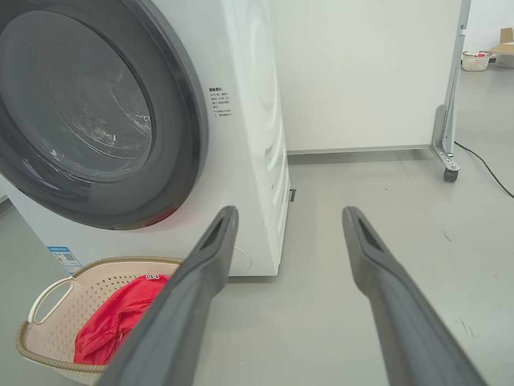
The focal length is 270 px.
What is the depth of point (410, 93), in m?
0.913
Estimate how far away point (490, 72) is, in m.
2.166
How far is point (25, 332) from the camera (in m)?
0.428
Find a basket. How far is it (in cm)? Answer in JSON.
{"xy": [46, 335], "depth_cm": 46.1}
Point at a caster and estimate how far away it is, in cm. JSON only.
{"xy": [450, 174], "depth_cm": 88.9}
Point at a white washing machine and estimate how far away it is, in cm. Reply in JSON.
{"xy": [111, 88], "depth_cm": 45.1}
